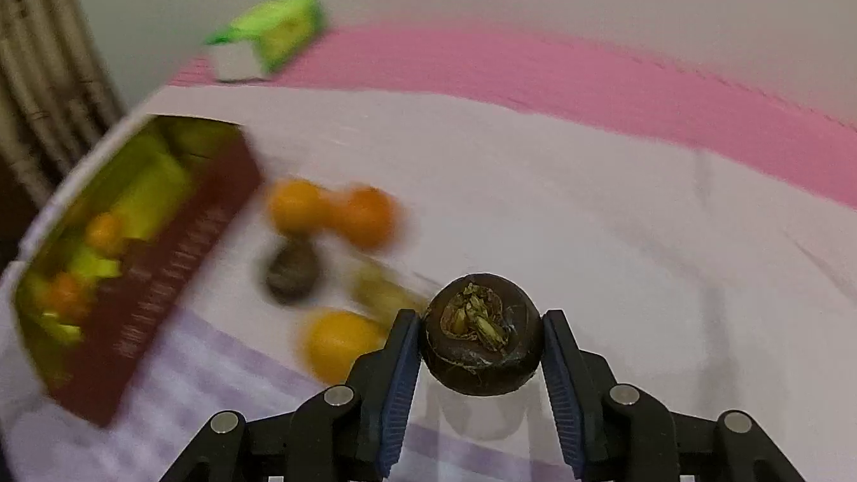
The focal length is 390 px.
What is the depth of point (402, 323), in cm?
10.7
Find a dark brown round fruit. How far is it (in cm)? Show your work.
Pixel: (483, 327)
Opposite edges: (475, 395), (491, 274)
Apparent size = √((491 - 475)² + (395 - 274)²) = 122 px
Physical size ≈ 3.7 cm
Depth = focal length × physical size / apparent size = 390 × 3.7 / 122 = 11.8 cm
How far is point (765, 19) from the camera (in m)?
0.292
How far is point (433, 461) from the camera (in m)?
0.149
